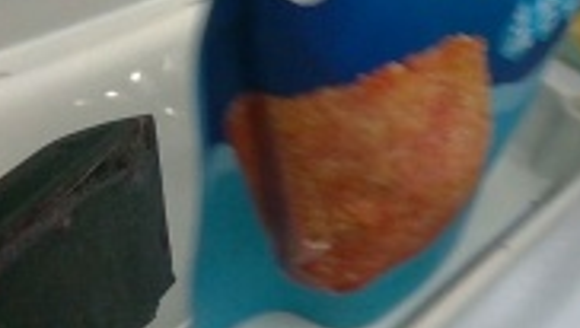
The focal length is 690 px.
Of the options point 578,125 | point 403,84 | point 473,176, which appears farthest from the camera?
point 578,125

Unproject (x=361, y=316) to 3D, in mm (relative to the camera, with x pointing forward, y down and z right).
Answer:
(221, 48, 23)

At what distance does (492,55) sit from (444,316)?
95 millimetres

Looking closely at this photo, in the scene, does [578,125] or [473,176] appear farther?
[578,125]

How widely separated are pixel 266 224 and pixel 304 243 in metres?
0.011

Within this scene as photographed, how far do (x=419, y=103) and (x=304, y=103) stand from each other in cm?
3.1

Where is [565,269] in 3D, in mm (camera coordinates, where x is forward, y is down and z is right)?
(246, 40, 102)

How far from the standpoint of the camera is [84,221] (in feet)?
0.246

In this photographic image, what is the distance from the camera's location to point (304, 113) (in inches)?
5.83

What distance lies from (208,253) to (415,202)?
5.5 cm

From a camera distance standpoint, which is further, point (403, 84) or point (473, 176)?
point (473, 176)

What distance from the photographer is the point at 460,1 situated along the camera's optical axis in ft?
0.497

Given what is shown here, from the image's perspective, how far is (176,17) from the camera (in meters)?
0.323

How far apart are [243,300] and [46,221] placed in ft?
0.457

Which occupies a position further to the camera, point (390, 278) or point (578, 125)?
point (578, 125)

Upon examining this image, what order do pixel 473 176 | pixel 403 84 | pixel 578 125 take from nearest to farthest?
pixel 403 84, pixel 473 176, pixel 578 125

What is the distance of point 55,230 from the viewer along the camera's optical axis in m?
0.071

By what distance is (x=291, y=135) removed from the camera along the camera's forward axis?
0.152 meters

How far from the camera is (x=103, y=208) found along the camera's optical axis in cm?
7.8

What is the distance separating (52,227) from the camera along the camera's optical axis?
0.232 feet

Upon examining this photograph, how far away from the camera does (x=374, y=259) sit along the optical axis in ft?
0.646

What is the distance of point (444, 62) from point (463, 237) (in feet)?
0.362

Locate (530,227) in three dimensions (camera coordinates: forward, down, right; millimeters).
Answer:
(209, 20, 75)
